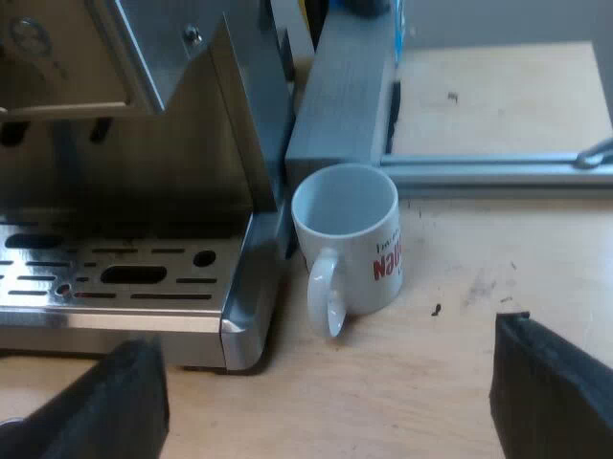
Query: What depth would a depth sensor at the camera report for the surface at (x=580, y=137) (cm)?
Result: 58.9 cm
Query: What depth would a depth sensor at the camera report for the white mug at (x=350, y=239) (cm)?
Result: 42.1 cm
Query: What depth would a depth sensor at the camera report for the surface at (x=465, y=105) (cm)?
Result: 65.5 cm
